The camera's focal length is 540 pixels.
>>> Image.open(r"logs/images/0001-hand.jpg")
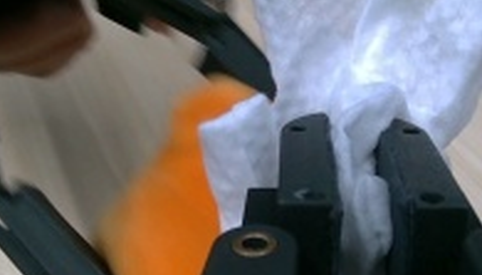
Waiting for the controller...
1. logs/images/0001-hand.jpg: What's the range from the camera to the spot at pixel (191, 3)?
0.139 m
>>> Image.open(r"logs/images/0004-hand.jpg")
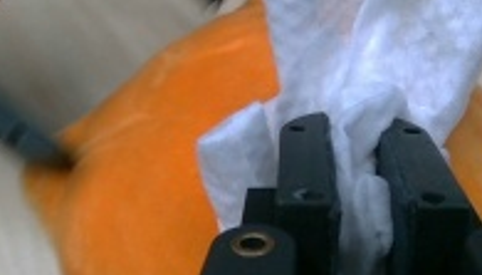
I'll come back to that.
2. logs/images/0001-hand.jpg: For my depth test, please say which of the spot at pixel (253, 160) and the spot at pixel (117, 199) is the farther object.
the spot at pixel (117, 199)
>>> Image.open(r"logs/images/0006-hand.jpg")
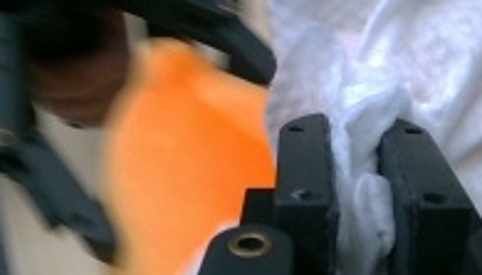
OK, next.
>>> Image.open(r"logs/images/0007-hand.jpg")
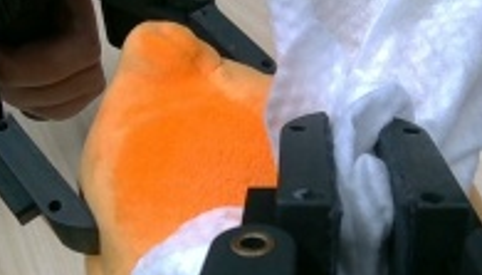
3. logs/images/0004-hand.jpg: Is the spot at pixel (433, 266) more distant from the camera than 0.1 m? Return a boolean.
false
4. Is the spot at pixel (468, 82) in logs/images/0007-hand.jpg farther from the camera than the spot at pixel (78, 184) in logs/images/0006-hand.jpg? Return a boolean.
false
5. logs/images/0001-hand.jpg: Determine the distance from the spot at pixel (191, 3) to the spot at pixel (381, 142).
0.069 m
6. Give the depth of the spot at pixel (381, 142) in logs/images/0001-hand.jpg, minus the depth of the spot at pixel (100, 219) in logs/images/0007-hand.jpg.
-0.032 m
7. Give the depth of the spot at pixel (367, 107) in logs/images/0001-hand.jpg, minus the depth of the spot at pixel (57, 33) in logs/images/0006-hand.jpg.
-0.098 m
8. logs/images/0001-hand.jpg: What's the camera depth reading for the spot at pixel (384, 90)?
0.099 m
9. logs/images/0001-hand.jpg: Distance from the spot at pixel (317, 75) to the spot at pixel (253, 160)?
0.029 m
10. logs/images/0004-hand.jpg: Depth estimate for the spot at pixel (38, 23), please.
0.307 m
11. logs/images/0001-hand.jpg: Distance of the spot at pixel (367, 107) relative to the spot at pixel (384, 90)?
0.006 m
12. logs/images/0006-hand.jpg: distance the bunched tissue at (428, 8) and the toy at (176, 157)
0.059 m
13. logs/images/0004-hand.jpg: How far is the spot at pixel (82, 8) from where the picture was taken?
0.310 m
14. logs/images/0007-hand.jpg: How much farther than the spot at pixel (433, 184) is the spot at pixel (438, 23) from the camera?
0.025 m
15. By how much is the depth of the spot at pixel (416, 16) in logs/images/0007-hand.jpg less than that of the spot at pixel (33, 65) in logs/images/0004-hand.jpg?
0.185 m
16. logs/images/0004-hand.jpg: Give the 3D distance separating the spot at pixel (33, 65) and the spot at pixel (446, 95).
0.236 m
